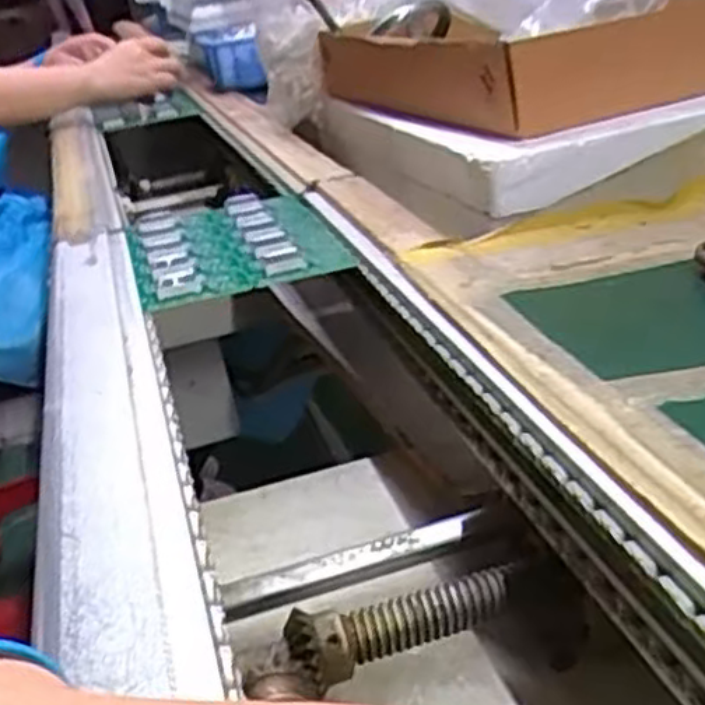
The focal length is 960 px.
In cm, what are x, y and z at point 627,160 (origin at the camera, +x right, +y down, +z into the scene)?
(15.9, -11.1, 55.3)

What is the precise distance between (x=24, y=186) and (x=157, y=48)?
0.29 m

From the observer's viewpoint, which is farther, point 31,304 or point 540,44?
point 31,304

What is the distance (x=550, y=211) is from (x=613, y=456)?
0.874 ft

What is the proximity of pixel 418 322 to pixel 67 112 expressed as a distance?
1033mm

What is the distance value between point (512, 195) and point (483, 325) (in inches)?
6.37

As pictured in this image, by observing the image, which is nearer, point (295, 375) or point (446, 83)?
point (446, 83)

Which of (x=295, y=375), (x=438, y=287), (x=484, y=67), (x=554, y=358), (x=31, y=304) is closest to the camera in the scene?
(x=554, y=358)

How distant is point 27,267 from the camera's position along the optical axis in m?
1.33

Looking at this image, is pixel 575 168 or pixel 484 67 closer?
pixel 575 168

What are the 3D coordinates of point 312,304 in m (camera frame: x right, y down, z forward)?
(-0.032, -0.039, 0.776)

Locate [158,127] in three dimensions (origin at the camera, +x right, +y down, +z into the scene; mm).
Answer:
(-260, -302, 1313)

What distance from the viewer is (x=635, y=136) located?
1.832ft

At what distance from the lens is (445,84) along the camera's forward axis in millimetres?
672

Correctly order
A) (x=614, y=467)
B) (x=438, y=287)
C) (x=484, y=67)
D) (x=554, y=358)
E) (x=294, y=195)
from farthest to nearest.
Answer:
(x=294, y=195), (x=484, y=67), (x=438, y=287), (x=554, y=358), (x=614, y=467)

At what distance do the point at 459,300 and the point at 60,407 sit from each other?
0.18 metres

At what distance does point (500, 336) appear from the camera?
0.41m

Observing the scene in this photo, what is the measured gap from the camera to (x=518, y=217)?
549 millimetres

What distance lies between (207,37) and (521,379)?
1.35 meters

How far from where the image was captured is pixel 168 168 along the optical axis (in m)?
1.28

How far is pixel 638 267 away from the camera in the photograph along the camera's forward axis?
468mm

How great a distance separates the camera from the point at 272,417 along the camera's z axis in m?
1.21

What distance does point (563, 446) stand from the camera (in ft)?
1.08
